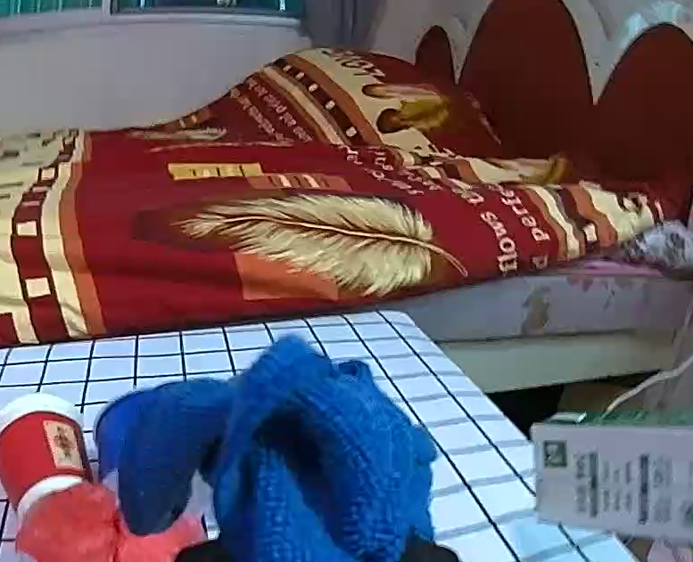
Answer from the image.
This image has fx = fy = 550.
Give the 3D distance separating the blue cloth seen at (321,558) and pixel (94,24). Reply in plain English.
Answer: My estimate is 210.8 centimetres.
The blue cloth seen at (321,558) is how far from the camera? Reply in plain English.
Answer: That's 7.8 centimetres.
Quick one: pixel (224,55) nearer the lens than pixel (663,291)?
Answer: no
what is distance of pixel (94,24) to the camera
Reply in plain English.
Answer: I'd estimate 169.4 centimetres.
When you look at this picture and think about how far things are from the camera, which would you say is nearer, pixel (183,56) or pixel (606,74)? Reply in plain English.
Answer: Pixel (606,74) is nearer.
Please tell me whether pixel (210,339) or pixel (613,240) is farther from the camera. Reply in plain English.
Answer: I think pixel (613,240).
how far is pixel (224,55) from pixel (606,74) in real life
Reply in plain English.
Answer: Around 134.7 centimetres, point to point.
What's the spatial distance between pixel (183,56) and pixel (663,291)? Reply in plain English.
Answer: Best guess: 172.7 centimetres.
